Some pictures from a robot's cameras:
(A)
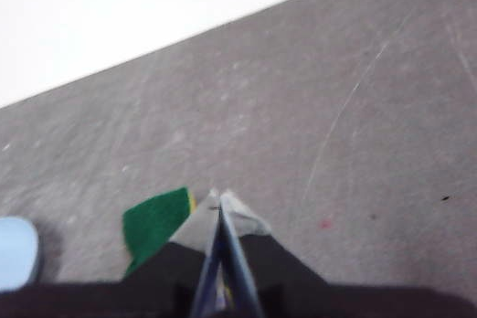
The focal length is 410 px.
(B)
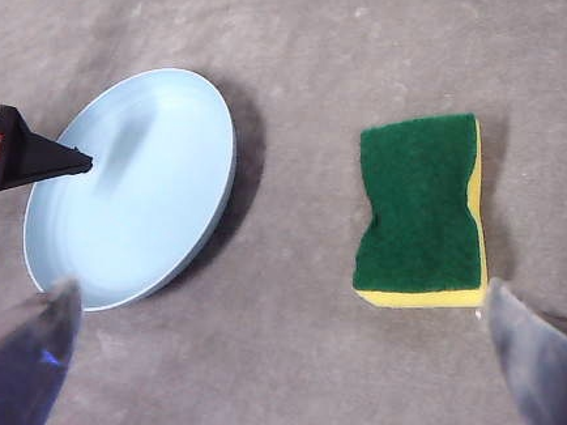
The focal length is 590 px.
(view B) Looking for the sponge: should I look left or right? right
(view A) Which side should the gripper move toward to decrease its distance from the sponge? left
